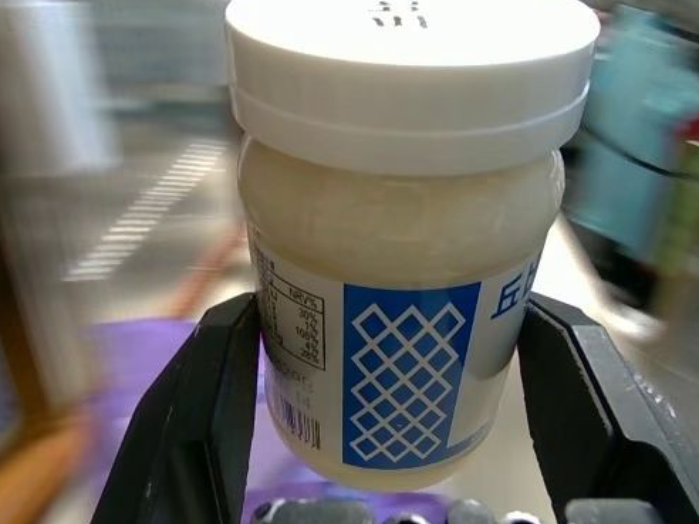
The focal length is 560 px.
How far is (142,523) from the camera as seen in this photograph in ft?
0.20

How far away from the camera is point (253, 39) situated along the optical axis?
0.07 m

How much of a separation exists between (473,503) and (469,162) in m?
0.04

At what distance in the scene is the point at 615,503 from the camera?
2.35 inches

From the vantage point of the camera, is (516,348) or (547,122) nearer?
(547,122)

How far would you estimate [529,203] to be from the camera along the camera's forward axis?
0.08 meters

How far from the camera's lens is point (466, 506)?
0.208ft

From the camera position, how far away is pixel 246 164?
0.09 metres

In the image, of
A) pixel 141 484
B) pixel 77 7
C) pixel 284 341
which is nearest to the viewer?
pixel 141 484

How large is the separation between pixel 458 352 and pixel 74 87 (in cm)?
20.6

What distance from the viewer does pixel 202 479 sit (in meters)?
0.07

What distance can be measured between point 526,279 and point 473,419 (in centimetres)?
3.1

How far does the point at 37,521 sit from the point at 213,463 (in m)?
0.19

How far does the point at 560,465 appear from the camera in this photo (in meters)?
0.09

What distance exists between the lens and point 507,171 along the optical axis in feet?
0.24

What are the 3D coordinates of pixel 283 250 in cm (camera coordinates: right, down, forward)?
(-0.9, -0.2, 8.1)

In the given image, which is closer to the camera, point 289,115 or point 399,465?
point 289,115

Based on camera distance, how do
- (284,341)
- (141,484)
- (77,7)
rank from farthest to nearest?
(77,7) > (284,341) > (141,484)

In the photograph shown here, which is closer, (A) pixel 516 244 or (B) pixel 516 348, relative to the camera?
(A) pixel 516 244

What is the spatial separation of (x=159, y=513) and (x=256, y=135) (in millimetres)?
48

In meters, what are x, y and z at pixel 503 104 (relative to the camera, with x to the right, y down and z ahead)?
(0.017, -0.018, 0.064)

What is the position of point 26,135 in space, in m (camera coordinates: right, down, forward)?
(-0.126, -0.049, 0.222)
